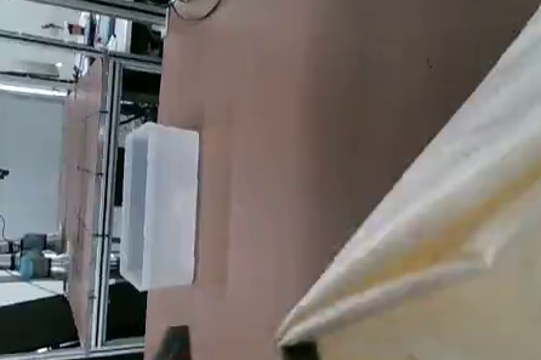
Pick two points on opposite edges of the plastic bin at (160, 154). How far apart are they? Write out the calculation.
Physical span ≈ 30.0 cm
Opposite edges: (156, 287), (162, 126)
Apparent span = √((162 − 156)² + (287 − 126)²) = 161 px
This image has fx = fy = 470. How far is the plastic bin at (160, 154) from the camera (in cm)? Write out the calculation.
Depth = focal length × physical span ÷ apparent span = 470 × 30.0 ÷ 161 = 87.6 cm
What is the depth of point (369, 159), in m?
0.46
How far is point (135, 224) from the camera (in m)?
1.01
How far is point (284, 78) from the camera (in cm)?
62.1
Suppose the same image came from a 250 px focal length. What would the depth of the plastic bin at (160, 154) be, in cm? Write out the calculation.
Depth = focal length × physical span ÷ apparent span = 250 × 30.0 ÷ 161 = 46.6 cm
